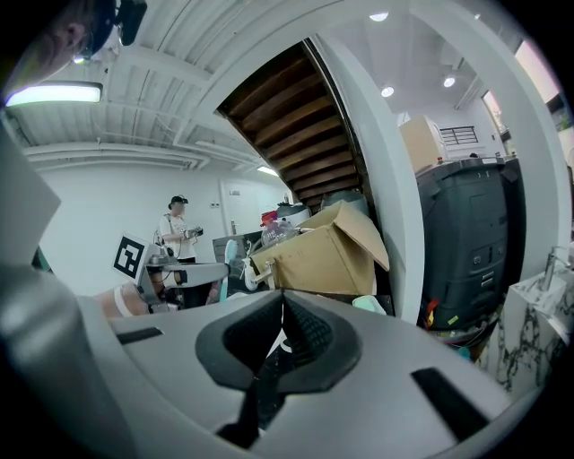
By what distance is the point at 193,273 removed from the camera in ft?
0.584

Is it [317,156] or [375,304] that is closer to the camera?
[375,304]

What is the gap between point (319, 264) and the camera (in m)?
0.514

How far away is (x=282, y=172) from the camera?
2.320 metres

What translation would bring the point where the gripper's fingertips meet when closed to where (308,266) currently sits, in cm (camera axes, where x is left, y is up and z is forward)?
(-9.9, -11.9, 44.5)

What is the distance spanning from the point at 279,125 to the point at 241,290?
6.135 feet

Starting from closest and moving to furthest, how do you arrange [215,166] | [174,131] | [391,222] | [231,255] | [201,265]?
[201,265] → [231,255] → [391,222] → [174,131] → [215,166]

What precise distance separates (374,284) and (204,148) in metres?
2.751

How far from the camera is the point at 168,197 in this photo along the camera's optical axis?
1.918 metres

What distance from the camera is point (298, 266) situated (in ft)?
1.922

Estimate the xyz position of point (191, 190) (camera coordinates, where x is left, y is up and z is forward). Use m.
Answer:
(1.826, 0.680, 2.275)

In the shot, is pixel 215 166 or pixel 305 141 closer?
pixel 305 141

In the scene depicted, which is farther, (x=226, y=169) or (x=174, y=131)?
(x=226, y=169)

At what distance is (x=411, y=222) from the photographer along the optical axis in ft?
1.597

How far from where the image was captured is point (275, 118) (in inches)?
59.22

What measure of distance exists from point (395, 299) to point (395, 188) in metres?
0.781

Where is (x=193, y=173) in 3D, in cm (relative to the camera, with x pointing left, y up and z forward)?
(184.5, 104.1, 230.1)

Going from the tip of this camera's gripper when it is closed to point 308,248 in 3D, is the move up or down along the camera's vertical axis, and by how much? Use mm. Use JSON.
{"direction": "down", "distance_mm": 38}

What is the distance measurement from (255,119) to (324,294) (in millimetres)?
1976

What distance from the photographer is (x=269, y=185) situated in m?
4.176

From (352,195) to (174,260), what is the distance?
1.563 meters

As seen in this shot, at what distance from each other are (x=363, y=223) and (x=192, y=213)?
2.721 m

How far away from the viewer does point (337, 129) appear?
4.817ft

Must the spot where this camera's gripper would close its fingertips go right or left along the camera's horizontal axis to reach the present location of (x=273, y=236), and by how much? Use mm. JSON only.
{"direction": "left", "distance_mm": 74}

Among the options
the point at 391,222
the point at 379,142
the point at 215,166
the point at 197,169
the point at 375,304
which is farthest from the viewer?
the point at 215,166

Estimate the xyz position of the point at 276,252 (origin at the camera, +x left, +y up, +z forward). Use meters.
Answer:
(0.045, -0.128, 0.642)

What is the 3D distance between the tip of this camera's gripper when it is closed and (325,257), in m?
0.418
